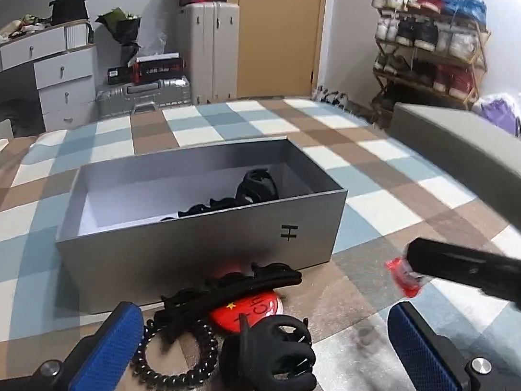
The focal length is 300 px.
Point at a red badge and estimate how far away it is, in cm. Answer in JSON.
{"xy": [257, 307], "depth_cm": 17.5}
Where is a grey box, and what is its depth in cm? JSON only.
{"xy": [119, 249], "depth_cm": 14.8}
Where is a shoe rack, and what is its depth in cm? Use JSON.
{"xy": [479, 65], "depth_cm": 104.3}
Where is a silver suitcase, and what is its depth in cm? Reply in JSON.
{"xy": [124, 99], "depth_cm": 120.5}
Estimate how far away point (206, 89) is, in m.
1.545
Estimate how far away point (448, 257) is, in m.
0.120
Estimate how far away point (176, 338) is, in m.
0.164
